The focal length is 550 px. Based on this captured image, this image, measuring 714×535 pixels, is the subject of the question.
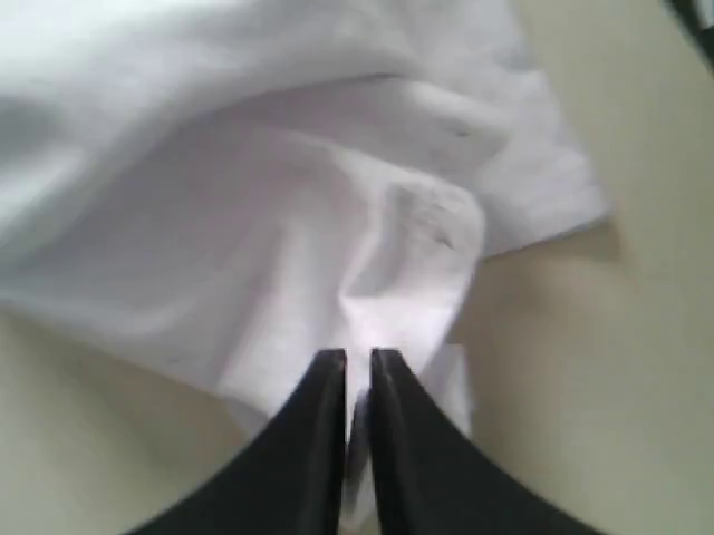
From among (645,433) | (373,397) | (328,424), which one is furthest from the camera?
(645,433)

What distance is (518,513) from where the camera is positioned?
0.062m

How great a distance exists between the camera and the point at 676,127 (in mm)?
216

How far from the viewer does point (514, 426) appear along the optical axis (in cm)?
19.3

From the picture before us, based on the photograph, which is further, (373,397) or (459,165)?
(459,165)

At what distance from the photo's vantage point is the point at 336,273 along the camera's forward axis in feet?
0.655

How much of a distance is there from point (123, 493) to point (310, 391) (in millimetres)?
131

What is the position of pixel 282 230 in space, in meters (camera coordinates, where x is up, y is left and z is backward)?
(0.005, 0.027, -0.204)

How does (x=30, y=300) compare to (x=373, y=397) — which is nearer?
(x=373, y=397)

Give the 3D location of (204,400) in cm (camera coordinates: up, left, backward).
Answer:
(-5.6, 5.3, -19.5)

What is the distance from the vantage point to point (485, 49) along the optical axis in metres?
0.221

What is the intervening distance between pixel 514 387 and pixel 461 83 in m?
0.117

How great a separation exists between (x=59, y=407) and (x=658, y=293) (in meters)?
0.218

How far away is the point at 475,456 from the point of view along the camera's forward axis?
76 mm

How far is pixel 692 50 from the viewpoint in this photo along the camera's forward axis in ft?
0.734

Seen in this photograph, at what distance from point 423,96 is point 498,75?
0.033 meters

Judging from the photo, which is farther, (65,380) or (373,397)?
(65,380)

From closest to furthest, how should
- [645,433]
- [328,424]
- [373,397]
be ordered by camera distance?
[328,424]
[373,397]
[645,433]

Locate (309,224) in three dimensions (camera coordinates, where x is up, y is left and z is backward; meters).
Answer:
(0.007, 0.017, -0.205)

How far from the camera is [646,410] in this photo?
0.193 metres

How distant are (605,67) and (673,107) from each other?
0.100 ft

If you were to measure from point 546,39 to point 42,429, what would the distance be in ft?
0.785

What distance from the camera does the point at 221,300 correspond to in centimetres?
19.7
